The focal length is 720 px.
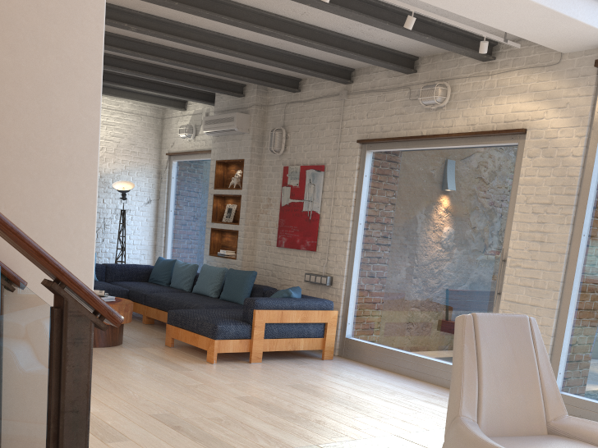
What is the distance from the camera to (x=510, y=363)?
366 cm

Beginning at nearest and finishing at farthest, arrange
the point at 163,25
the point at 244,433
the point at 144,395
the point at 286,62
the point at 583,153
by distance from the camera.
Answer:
the point at 244,433 → the point at 144,395 → the point at 583,153 → the point at 163,25 → the point at 286,62

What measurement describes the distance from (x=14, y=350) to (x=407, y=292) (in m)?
5.71

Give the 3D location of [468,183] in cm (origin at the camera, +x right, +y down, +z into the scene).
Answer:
(153, -35, 682)

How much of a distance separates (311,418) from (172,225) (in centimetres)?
666

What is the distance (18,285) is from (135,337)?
6.14 meters

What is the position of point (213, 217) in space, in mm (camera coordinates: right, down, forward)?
(-1156, -79, 9791)

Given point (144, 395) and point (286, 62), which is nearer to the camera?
point (144, 395)

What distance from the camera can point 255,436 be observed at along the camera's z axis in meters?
4.46

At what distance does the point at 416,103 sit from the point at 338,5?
1.94 m

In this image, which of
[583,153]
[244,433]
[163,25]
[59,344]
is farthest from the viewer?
[163,25]

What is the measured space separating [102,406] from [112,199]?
654 cm

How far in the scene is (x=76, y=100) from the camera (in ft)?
9.64

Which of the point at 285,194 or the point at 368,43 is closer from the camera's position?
the point at 368,43

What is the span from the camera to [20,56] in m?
2.80

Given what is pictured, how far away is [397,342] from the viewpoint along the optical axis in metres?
7.28

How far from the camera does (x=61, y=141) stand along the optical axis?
2.90 m

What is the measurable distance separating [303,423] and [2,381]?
129 inches

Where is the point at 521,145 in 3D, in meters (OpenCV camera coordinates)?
(1.85, -0.62, 6.35)

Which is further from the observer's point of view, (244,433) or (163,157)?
(163,157)

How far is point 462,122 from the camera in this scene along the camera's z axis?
6823mm

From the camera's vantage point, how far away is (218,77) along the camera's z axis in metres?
9.07

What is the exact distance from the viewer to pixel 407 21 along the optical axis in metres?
5.30
